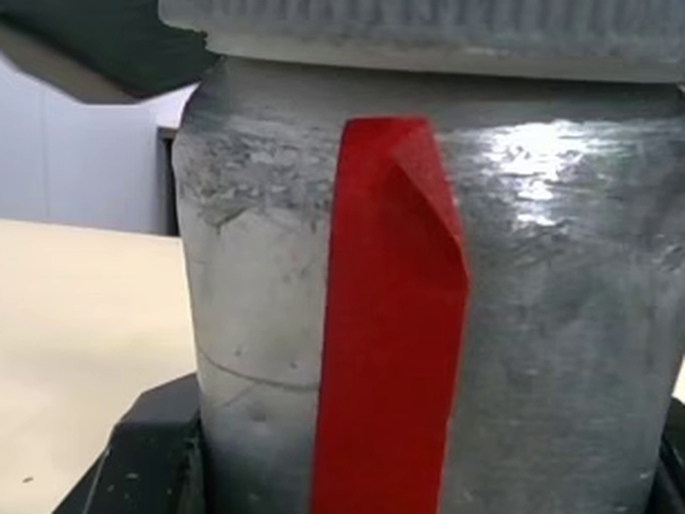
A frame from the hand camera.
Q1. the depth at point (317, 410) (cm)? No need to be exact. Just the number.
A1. 6

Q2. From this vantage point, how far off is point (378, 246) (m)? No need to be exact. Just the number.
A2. 0.06

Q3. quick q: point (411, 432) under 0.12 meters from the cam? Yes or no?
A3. yes

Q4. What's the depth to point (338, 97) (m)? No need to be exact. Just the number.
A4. 0.06

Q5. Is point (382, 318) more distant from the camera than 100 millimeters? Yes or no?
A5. no

